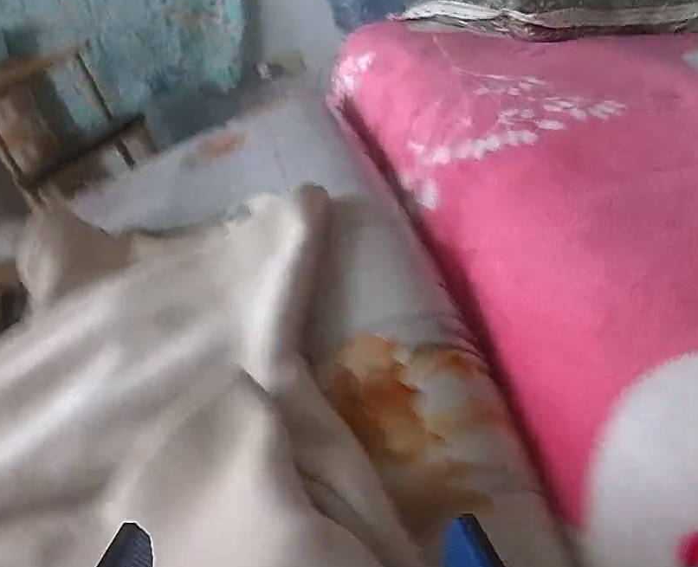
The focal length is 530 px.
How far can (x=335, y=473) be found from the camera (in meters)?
0.161

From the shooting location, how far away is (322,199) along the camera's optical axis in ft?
1.076

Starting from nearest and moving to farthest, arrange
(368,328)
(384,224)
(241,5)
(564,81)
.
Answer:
(368,328)
(384,224)
(564,81)
(241,5)

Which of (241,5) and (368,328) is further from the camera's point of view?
(241,5)

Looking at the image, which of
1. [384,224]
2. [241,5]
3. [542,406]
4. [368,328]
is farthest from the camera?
[241,5]

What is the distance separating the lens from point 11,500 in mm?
193

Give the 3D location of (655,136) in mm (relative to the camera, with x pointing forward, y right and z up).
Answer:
(296, 196, 104)

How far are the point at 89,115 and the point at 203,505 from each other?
2.059m

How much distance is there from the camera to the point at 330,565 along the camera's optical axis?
4.93 inches

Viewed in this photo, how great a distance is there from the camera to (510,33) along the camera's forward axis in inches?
21.88

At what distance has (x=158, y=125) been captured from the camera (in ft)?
6.305

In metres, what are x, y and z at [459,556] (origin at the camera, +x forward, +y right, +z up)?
(0.097, 0.024, -0.054)

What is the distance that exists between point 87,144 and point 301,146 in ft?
3.713

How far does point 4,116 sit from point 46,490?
1.865m

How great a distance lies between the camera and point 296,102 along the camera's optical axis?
0.628 meters

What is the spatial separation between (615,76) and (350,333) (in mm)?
360

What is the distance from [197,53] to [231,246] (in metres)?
1.791

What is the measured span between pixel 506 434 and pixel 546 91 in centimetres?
31.3

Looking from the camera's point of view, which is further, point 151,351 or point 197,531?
point 151,351

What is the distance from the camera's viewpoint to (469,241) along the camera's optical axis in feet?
0.916

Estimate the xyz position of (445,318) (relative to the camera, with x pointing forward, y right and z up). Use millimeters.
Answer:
(236, 43, -15)

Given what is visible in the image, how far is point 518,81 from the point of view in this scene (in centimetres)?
41.6

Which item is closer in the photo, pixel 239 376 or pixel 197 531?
pixel 197 531
